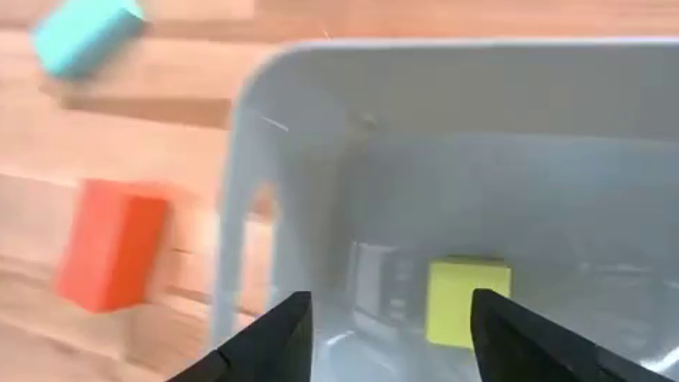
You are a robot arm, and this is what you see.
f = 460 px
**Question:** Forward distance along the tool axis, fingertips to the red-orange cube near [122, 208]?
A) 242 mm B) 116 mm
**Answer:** B

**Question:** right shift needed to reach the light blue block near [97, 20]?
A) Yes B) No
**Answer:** B

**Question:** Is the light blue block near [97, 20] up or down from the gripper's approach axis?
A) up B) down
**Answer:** A

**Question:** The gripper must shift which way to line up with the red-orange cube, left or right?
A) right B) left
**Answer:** B

